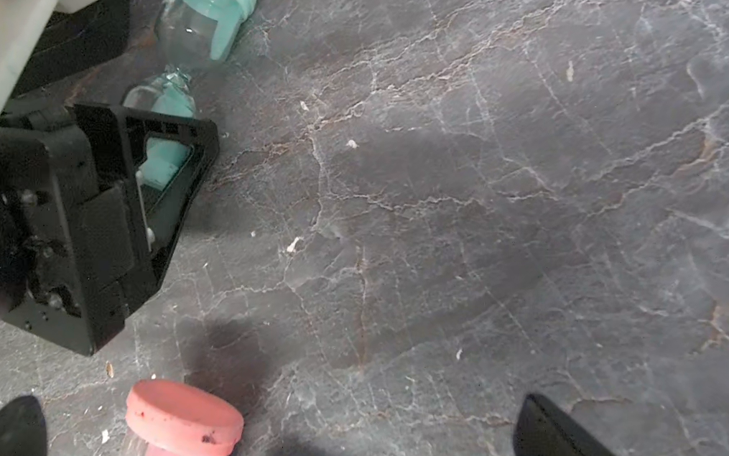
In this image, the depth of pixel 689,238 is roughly 0.175 m.
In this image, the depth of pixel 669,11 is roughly 0.189 m.
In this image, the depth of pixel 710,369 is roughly 0.167 m.
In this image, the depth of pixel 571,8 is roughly 0.197 m.
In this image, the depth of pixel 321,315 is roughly 0.196 m.
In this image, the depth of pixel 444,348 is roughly 0.184 m.
